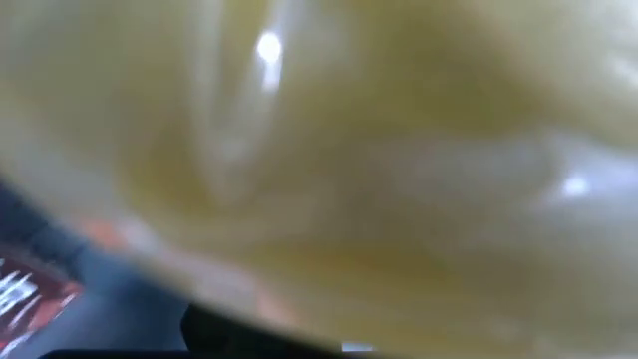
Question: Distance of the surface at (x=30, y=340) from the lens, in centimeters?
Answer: The camera is 28.4 cm from the surface at (x=30, y=340).

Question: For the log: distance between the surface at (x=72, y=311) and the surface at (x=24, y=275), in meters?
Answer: approx 0.061 m

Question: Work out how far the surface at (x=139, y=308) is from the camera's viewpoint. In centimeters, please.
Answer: It's roughly 30.5 cm from the lens.

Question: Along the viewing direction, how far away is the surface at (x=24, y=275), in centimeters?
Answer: Looks like 25.8 cm.

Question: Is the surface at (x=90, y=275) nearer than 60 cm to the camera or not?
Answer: Yes

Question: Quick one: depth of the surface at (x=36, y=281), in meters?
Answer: 0.270 m or so.

